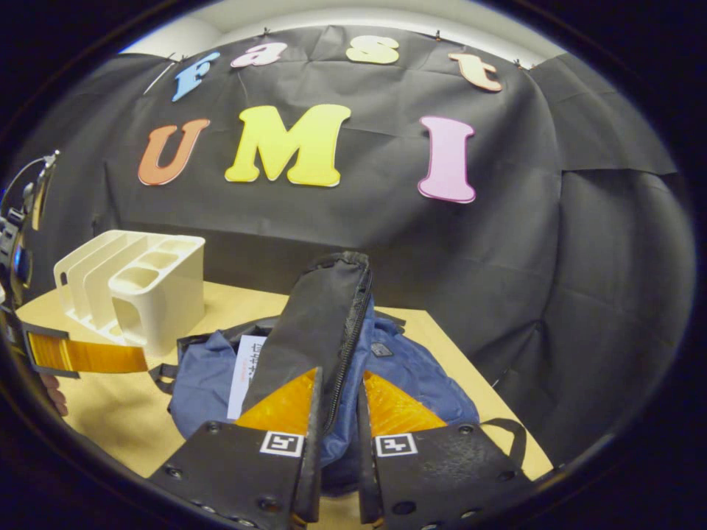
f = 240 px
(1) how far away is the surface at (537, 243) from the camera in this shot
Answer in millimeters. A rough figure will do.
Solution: 651 mm
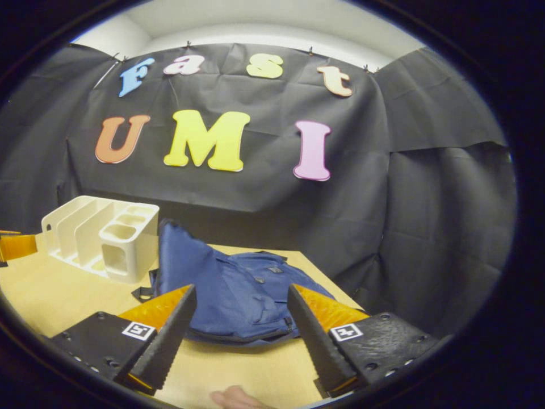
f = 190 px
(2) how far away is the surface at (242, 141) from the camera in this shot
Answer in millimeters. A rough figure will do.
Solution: 790 mm
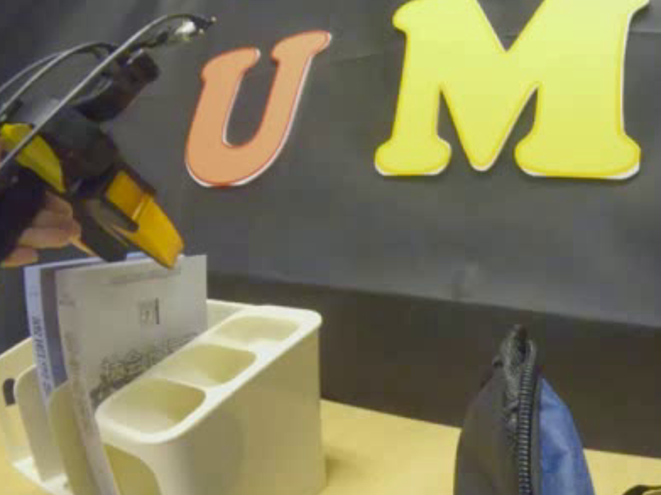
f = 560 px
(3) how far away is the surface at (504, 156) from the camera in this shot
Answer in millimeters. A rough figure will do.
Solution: 673 mm
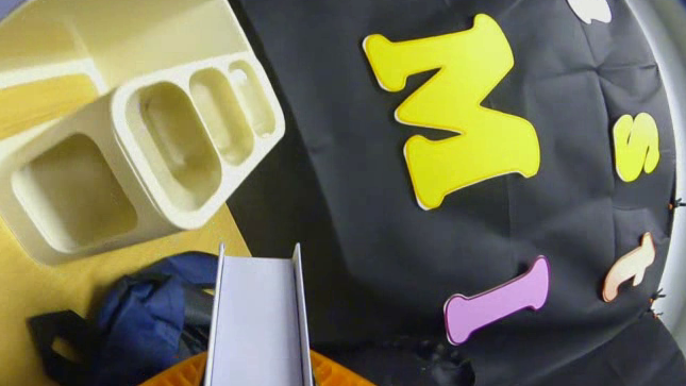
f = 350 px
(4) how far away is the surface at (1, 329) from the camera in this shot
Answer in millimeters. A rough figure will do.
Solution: 116 mm
